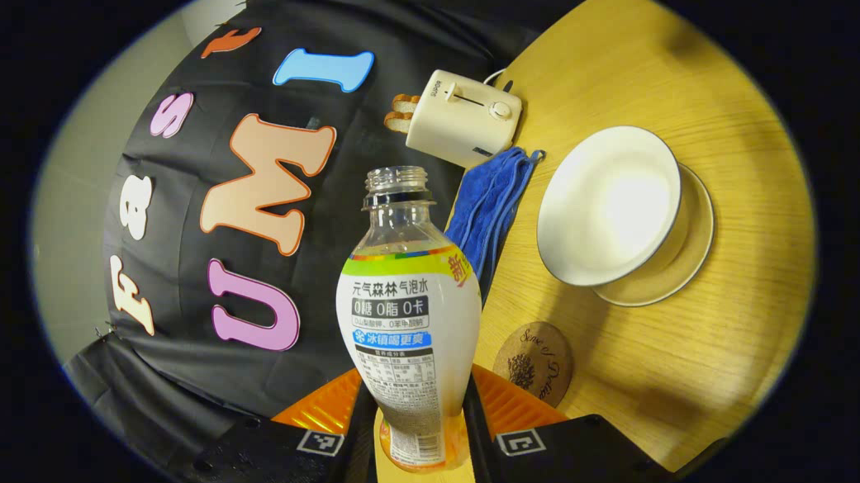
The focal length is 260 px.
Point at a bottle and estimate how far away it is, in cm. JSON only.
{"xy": [408, 286], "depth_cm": 8.2}
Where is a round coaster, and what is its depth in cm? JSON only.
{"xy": [533, 355], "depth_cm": 17.5}
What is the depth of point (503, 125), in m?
0.318
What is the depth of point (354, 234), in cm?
62.8
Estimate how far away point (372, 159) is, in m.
0.616
